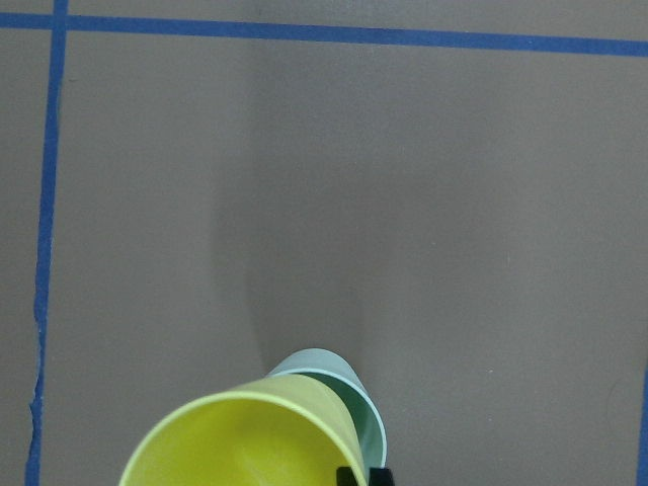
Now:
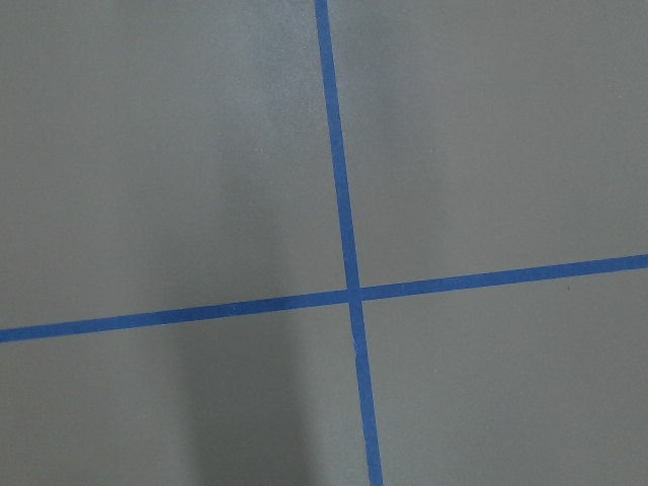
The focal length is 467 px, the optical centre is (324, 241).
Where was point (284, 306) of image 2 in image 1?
[585, 50]
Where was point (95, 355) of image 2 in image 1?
[351, 71]
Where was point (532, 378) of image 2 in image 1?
out of view
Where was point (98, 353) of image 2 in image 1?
[355, 69]
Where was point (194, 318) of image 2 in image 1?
[477, 46]
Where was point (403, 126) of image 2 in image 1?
out of view
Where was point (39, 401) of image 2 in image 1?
[278, 113]
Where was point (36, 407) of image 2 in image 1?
[273, 119]
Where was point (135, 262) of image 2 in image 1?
out of view
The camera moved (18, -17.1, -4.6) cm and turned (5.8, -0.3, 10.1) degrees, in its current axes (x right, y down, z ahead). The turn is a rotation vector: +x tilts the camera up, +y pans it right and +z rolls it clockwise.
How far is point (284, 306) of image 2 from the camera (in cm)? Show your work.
Same point in image 1: (585, 50)
Lens distortion: small
Without the rotation = (585, 50) rotated by (-5.8, 0.3, -10.1) degrees = (546, 62)
Parallax in x = 546 - 284 = 262 px
Pixels from centre = 546 - 324 = 222 px
Depth = (focal length · move right - pixels from centre · move ahead) / parallax = (467 · 18 - 222 · (-4.6)) / 262 = (8406 - (-1021.2)) / 262 = 9427.2 / 262 = 36.0 cm
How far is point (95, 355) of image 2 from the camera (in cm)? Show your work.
Same point in image 1: (351, 71)
Lens distortion: small
Without the rotation = (351, 71) rotated by (-5.8, 0.3, -10.1) degrees = (327, 120)
Parallax in y = 120 - 355 = -235 px
Pixels from centre = 120 - 241 = -121 px
Depth = (focal length · move down - pixels from centre · move ahead) / parallax = (467 · (-17.1) - (-121) · (-4.6)) / (-235) = (-7985.7 - 556.6) / (-235) = -8542.3 / (-235) = 36.4 cm
